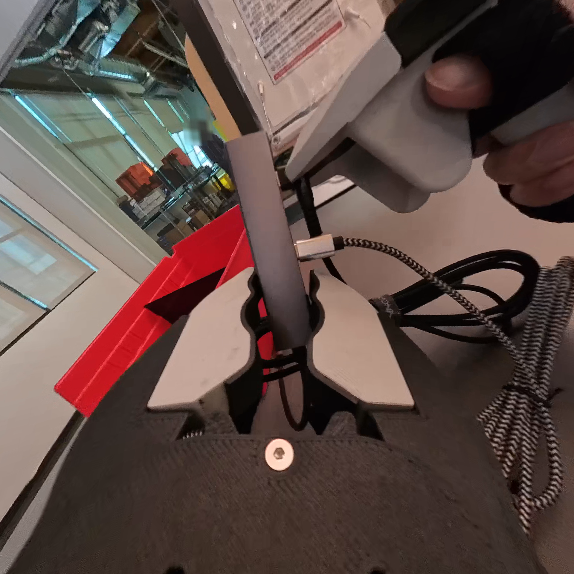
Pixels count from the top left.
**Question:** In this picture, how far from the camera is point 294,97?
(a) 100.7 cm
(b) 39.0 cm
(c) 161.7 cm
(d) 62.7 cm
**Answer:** (b) 39.0 cm

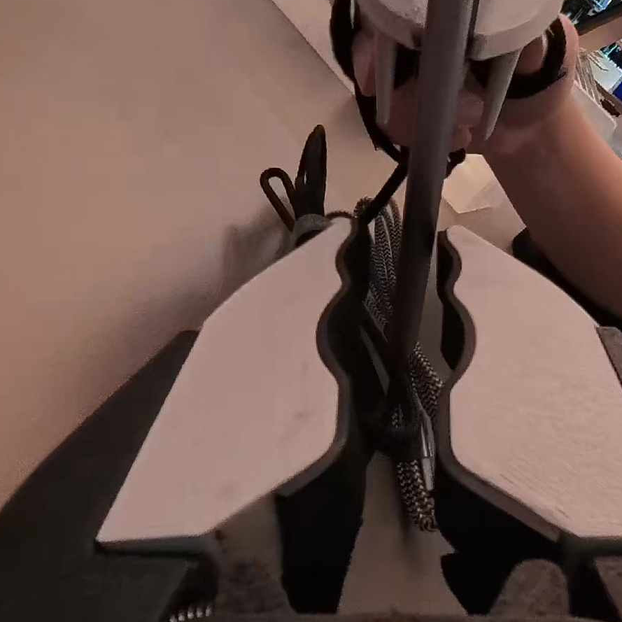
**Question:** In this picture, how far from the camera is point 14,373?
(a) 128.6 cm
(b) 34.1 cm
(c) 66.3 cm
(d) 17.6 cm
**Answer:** (d) 17.6 cm

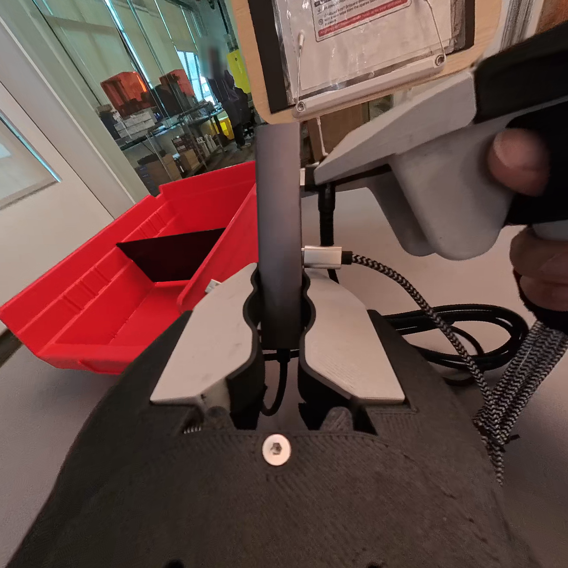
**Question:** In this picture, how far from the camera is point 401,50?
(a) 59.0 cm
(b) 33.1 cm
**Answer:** (b) 33.1 cm

